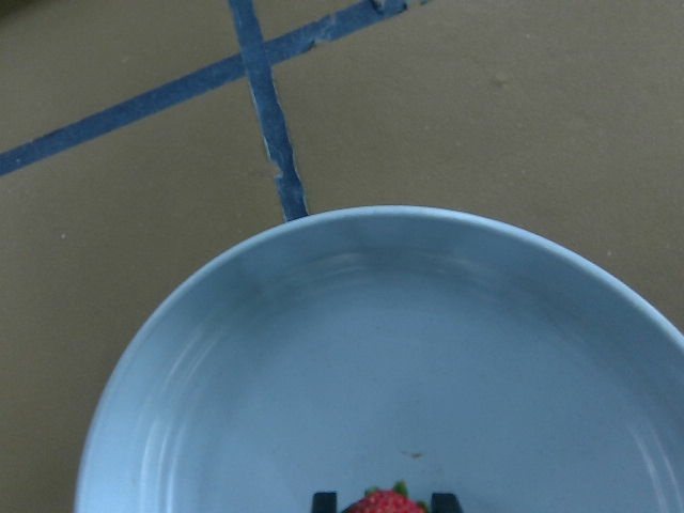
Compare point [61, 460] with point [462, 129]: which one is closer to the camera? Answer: Point [462, 129]
